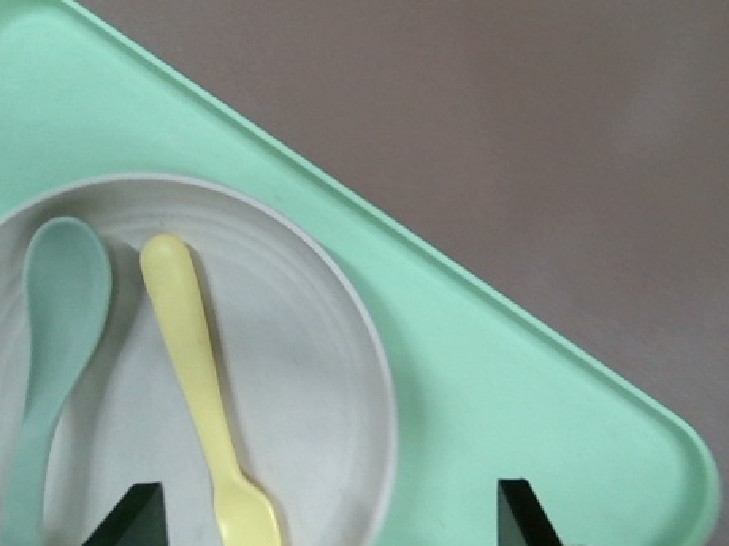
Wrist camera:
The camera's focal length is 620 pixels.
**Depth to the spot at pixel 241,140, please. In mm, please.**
Approximately 266 mm

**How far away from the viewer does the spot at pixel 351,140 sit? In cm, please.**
Approximately 26.7 cm

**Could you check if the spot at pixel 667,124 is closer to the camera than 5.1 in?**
Nope

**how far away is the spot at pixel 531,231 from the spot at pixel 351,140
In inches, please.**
Approximately 3.4 in

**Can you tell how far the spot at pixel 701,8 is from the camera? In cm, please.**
Approximately 26.1 cm

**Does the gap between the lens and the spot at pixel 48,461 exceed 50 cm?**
Nope

